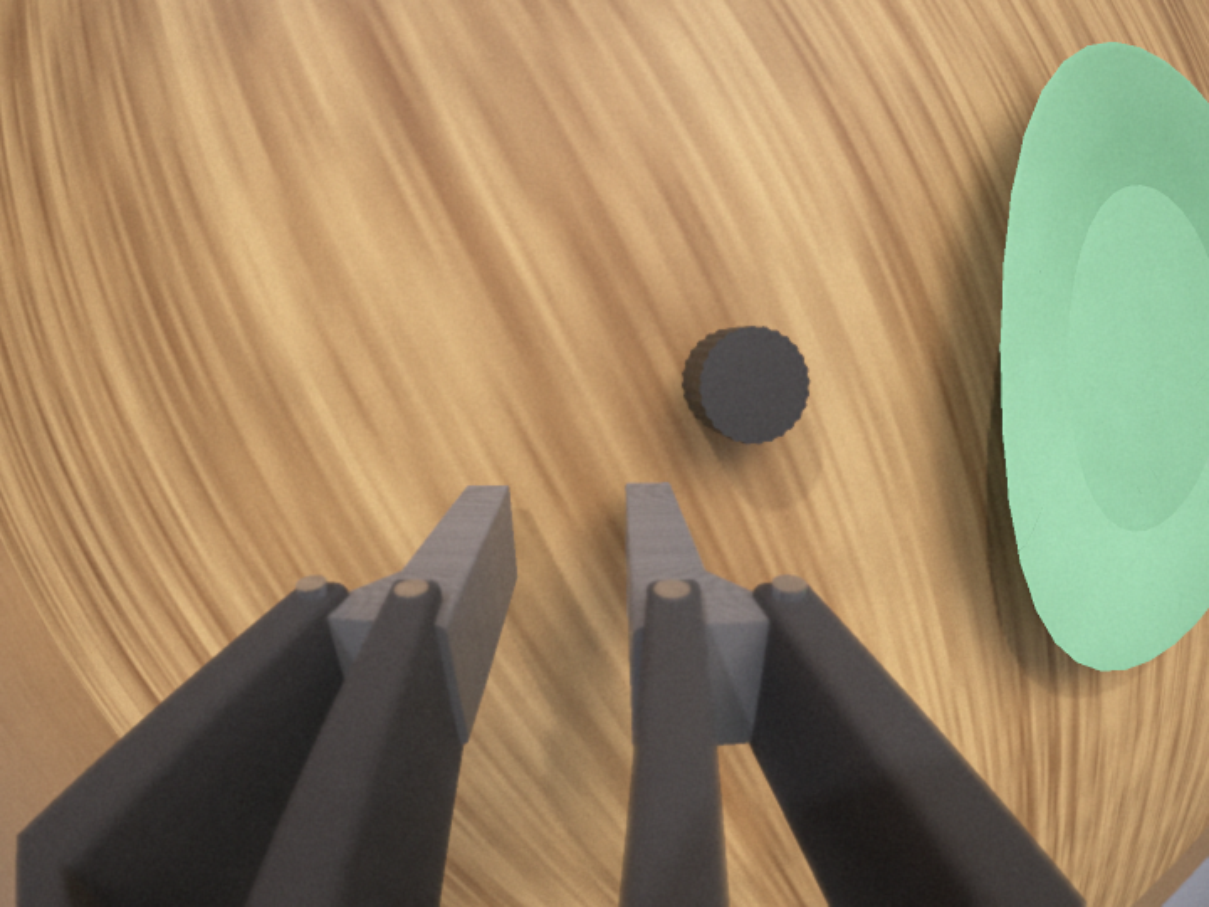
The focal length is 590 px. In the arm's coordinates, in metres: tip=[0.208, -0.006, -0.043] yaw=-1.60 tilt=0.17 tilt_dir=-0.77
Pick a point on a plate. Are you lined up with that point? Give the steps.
Plate: pixel (1110, 356)
Going straight down, the gripper lands at: (568, 525)
Error right in the picture: about 0.162 m
Error up in the picture: about 0.040 m
Picture right, in the arm's axes = (cos(yaw), sin(yaw)) = (cos(-1.60), sin(-1.60)) = (-0.029, -1.000)
Picture up, in the arm's axes = (-sin(yaw), cos(yaw)) = (1.000, -0.029)
Move = error right * picture right + error up * picture up = 0.162 * (-0.029, -1.000) + 0.040 * (1.000, -0.029) = (0.035, -0.163) m
Goal = tip + move = (0.208, -0.006) + (0.035, -0.163) = (0.243, -0.169) m
Length of the move = sqrt(0.035^2 + (-0.163)^2) = 0.167 m
Lined up (within 0.02 m)? 0.167 >= 0.02, so no
